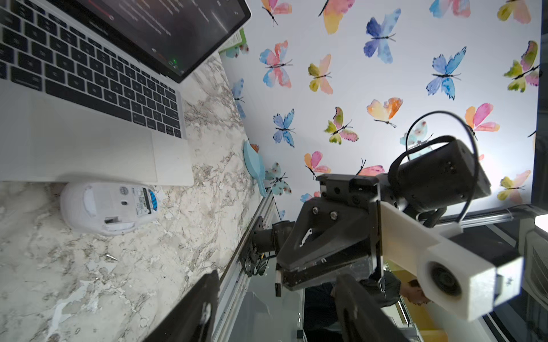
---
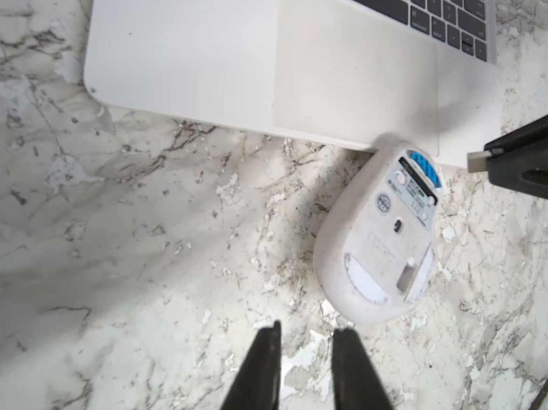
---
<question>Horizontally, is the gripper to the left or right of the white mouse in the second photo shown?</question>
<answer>left</answer>
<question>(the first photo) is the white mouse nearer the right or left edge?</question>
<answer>left</answer>
